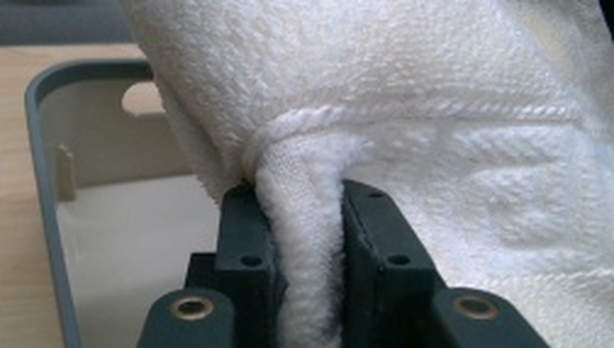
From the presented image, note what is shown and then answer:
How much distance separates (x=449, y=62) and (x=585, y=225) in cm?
4.9

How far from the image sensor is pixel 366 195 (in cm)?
9.9

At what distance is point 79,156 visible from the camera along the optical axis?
0.308m

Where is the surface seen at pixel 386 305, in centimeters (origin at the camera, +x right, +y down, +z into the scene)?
(1.1, 1.9, 7.8)

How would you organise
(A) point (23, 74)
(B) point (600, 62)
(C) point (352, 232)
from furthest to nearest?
(A) point (23, 74) → (B) point (600, 62) → (C) point (352, 232)

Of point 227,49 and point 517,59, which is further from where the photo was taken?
point 517,59

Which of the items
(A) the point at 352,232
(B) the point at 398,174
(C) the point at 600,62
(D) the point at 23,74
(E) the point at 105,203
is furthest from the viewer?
(D) the point at 23,74

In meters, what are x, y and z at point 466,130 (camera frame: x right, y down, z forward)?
(0.035, -0.010, 0.122)

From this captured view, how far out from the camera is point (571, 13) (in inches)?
7.39

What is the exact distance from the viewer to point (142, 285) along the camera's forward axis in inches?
11.20

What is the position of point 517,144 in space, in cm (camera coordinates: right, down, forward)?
(4.7, -0.6, 12.5)

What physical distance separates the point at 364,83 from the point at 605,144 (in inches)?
2.76

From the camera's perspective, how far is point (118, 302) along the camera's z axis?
272 mm

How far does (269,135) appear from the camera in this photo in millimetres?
96

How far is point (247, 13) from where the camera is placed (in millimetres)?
98

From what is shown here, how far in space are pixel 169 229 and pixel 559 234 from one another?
0.242m

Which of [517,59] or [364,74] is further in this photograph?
[517,59]

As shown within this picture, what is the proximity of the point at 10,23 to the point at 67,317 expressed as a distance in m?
1.600

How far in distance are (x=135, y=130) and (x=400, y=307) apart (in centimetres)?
27.1

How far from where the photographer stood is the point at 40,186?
205mm

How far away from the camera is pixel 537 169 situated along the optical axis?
12.7cm

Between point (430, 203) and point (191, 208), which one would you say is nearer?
point (430, 203)

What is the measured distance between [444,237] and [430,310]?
0.045 meters
